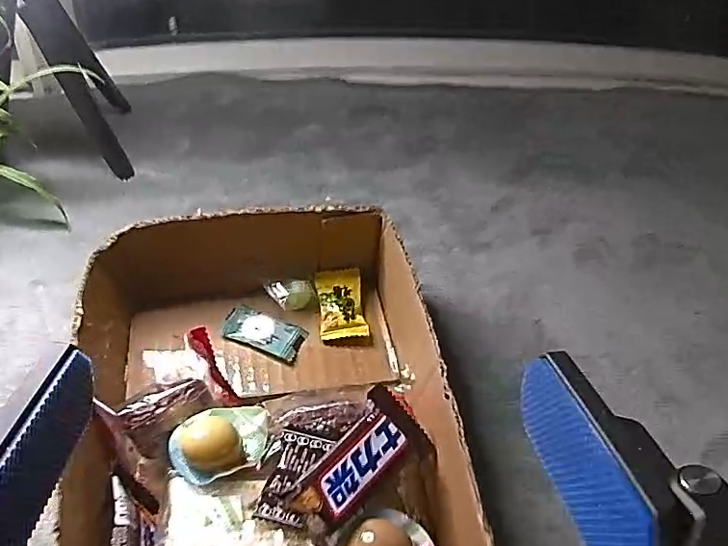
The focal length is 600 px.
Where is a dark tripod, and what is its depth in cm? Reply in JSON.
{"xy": [83, 101], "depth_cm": 42.0}
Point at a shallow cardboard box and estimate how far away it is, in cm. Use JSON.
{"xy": [414, 335], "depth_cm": 29.4}
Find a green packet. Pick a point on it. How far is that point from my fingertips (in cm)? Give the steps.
Where the fingertips would meet: at (306, 356), depth ≈ 12.9 cm
Green packet: at (267, 331), depth ≈ 33.9 cm
Forward = object depth - fingertip depth = 33.9 - 12.9 = 21.0 cm
Right of the fingertips ≈ -2.1 cm
Down from the fingertips ≈ 4.4 cm
Straight-line distance = sqrt(forward^2 + right^2 + down^2) = sqrt(21.0^2 + (-2.1)^2 + 4.4^2) = 21.6 cm
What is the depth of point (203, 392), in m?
0.287
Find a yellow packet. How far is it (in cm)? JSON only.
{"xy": [341, 307], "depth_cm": 34.5}
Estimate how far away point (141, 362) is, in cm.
32.9
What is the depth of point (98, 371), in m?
0.289
